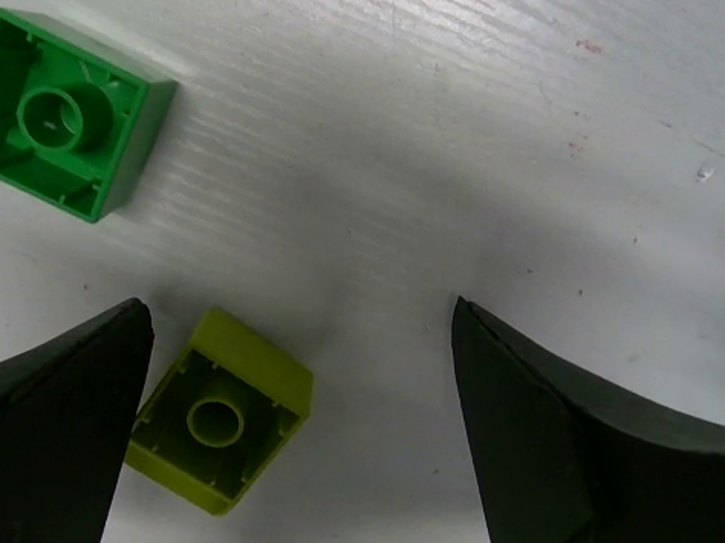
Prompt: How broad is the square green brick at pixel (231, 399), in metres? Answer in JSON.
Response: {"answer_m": 0.032}

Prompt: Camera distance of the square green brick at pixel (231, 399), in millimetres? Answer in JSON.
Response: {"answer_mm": 138}

